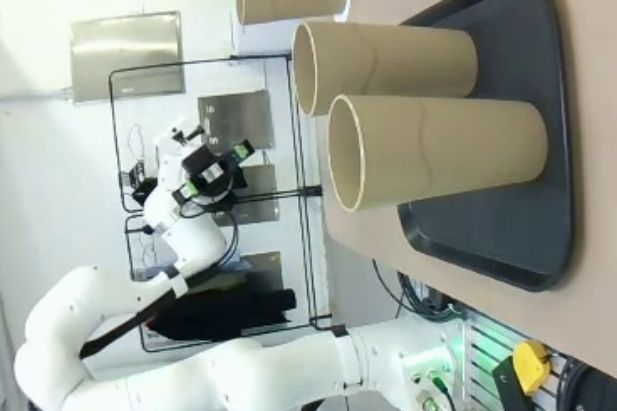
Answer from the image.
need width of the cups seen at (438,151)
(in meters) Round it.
0.07 meters or so.
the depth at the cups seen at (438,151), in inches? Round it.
The cups seen at (438,151) sits about 16 inches away.
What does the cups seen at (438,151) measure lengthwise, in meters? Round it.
Somewhere around 0.17 meters.
